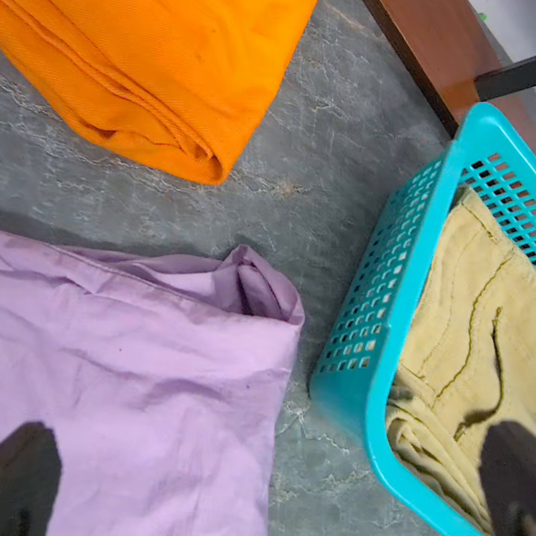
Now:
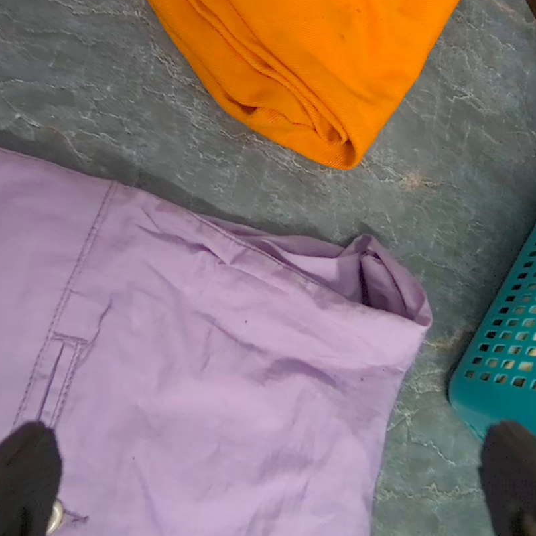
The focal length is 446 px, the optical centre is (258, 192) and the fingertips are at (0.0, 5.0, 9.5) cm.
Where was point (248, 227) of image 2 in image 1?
[117, 253]
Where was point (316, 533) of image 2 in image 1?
out of view
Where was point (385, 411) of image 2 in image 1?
[272, 414]
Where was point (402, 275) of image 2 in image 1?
[277, 280]
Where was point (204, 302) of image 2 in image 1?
[71, 337]
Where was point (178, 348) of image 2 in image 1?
[43, 390]
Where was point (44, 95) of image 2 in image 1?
out of view
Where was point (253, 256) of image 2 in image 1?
[121, 281]
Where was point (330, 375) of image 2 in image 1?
[215, 389]
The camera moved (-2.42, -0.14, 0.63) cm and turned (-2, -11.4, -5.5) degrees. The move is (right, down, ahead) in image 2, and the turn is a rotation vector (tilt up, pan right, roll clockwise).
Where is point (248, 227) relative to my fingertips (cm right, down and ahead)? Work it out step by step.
Match in image 1: (117, 253)
Lens distortion: small
With the camera's turn undone = (117, 253) rotated by (2, 11.4, 5.5) degrees = (206, 226)
Shift in x = 206 − 248 = -42 px
Pixels from centre = 206 − 258 = -52 px
Depth = (focal length × move right − pixels from centre × move ahead) ÷ shift = (446 × (-2.42) − (-52) × 0.63) ÷ (-42) = (-1079.32 − (-32.76)) ÷ (-42) = -1046.56 ÷ (-42) = 24.9 cm
Right of the camera = (x − centre x) × depth ÷ focal length = (248 − 258) × 24.9 ÷ 446 = -0.6 cm
Down from the camera = (y − centre y) × depth ÷ focal length = (227 − 192) × 24.9 ÷ 446 = 2.0 cm
Offset = (right, down, depth) − fingertips = (-0.6, 2.0, 24.9) − (0.0, 5.0, 9.5) = (-0.6, -3.0, 15.4) cm
Between the fingers? no
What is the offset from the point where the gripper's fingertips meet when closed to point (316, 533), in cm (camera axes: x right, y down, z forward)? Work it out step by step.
Match in image 1: out of view, so can't triangulate
Estimated depth ≈ 23.6 cm
Right of the camera ≈ 3.1 cm
Down from the camera ≈ 16.9 cm
Offset = (right, down, depth) − fingertips = (3.1, 16.9, 23.6) − (0.0, 5.0, 9.5) = (3.1, 11.9, 14.1) cm
Between the fingers? no
